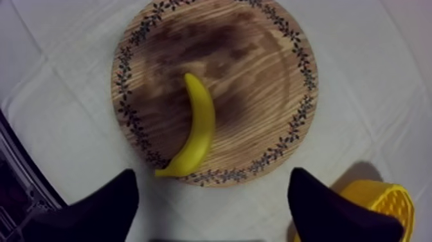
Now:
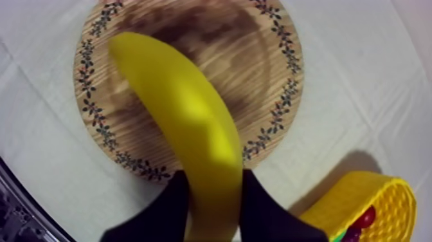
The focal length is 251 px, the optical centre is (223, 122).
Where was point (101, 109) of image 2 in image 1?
[136, 111]
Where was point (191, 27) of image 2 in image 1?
[222, 44]
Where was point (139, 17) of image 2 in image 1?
[175, 30]
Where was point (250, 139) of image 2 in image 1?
[269, 146]
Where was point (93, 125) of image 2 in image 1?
[127, 125]
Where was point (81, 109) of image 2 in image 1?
[117, 110]
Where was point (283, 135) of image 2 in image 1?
[298, 144]
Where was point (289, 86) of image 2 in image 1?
[305, 101]
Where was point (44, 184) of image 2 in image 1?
[71, 179]
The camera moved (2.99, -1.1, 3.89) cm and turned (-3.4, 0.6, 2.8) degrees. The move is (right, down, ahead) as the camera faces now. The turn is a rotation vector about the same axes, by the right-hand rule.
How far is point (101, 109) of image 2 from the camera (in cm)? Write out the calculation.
Same point in image 1: (136, 111)
Lens distortion: too large to triangulate
Estimated depth ≈ 29.2 cm
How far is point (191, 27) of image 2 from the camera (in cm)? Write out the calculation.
Same point in image 1: (222, 44)
Lens distortion: too large to triangulate
Estimated depth ≈ 30.1 cm
